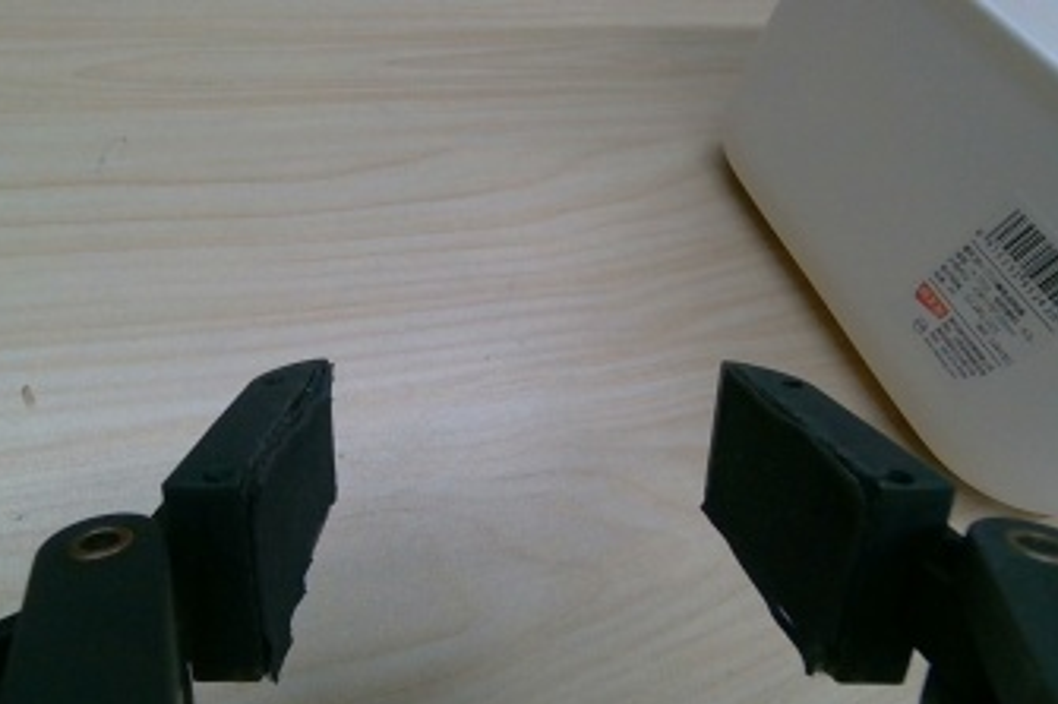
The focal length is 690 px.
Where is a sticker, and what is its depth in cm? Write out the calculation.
Position in the image: (1005, 292)
Edges: (935, 351), (1056, 250)
Size in pixels = sqrt((1056 - 935)**2 + (351 - 250)**2) = 158 px
Physical size ~ 3.4 cm
Distance = focal length * physical size / size in pixels = 690 * 3.4 / 158 = 14.8 cm
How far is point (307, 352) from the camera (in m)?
0.171
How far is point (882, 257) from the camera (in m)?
0.179
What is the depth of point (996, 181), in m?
0.147
